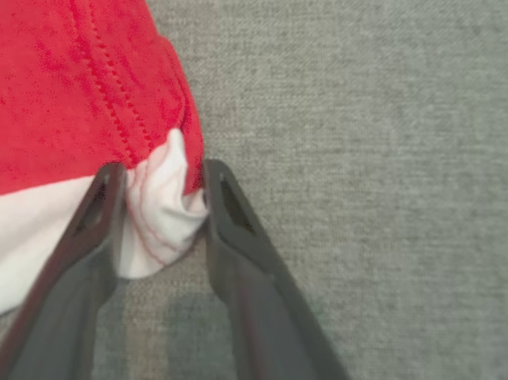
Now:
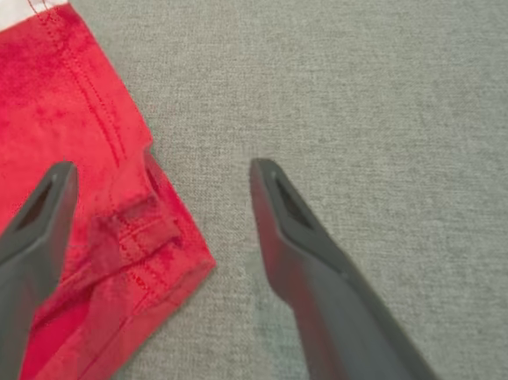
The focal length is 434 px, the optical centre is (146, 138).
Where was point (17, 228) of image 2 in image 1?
on the gripper
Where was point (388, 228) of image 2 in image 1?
out of view
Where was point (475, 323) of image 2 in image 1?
out of view
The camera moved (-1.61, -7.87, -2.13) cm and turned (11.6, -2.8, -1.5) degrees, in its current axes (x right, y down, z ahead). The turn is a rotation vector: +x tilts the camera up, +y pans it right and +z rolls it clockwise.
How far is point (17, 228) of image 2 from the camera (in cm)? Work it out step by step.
Same point in image 1: it moves with the camera, so can't triangulate
Depth by eye ≈ 8.5 cm
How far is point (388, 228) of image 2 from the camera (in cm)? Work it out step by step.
Same point in image 1: out of view, so can't triangulate
Depth by eye ≈ 15.7 cm
